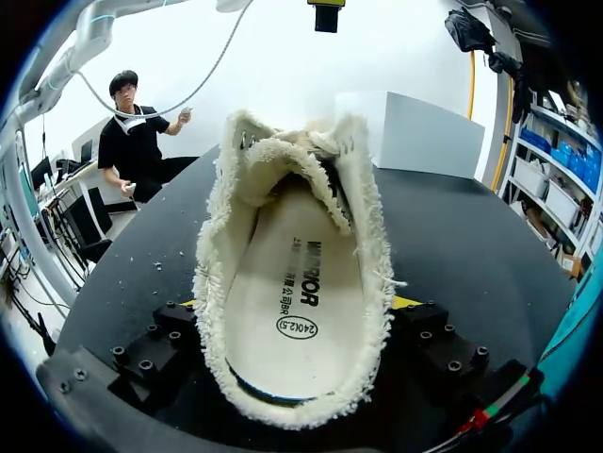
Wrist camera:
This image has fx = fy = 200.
Along the camera's viewing axis, the spot at pixel column 231, row 102 is 1154 mm out.
The distance from the camera to the spot at pixel column 186, row 254 comes out to 148 mm.
The distance from the camera to the spot at pixel column 324, row 329 comes out to 78 mm.
From the lens, the spot at pixel column 432, row 90 is about 927 mm away.
The photo places the spot at pixel column 221, row 74 at a depth of 1042 mm.
Checking the spot at pixel column 176, row 236 against the spot at pixel column 149, row 271, the farther from the camera turns out to be the spot at pixel column 176, row 236.
